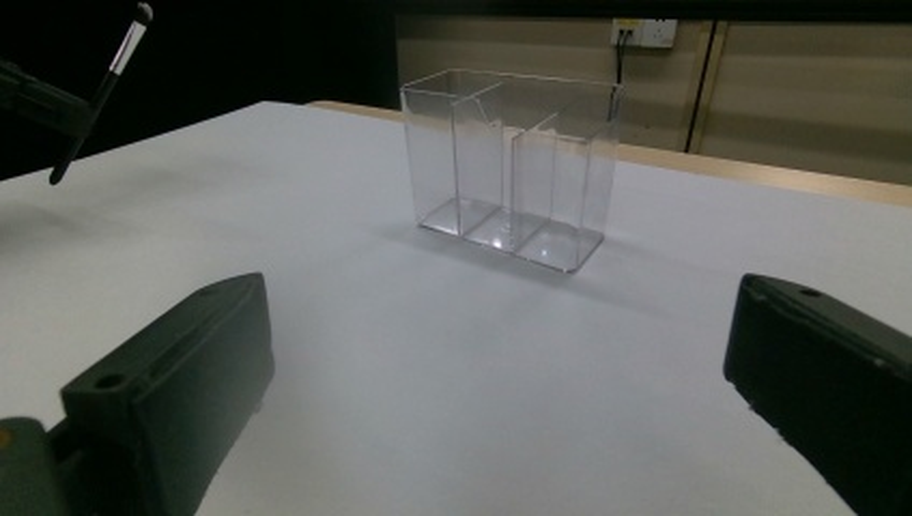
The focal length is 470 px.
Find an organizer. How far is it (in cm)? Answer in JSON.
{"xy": [510, 134], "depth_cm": 26.3}
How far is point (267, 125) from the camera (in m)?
0.581
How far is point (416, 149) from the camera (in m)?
0.311
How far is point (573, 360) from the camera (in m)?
0.229
